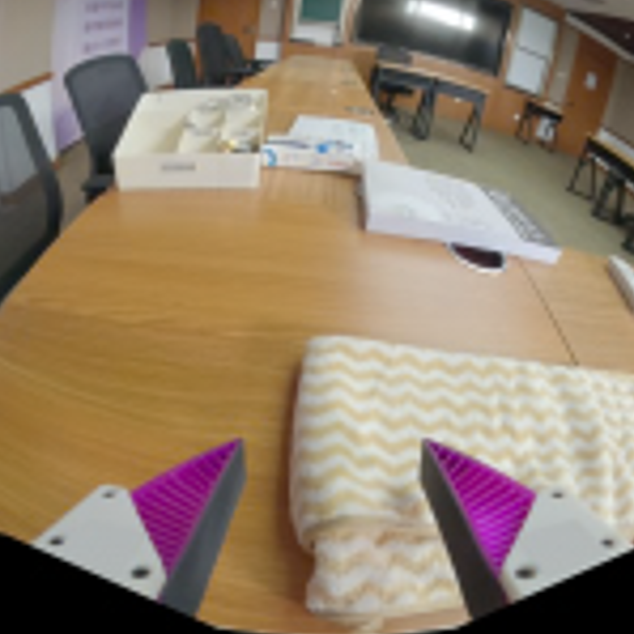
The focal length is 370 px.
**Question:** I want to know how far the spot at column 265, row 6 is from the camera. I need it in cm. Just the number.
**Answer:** 389.2

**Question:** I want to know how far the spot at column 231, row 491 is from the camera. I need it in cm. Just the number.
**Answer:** 12.5

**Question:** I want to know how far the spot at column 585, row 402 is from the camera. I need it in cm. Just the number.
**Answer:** 24.1

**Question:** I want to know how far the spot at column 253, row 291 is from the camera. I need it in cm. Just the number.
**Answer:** 33.8

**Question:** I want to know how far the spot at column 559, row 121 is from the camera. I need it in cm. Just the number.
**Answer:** 443.9

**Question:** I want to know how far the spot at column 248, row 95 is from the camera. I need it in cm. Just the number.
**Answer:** 51.6

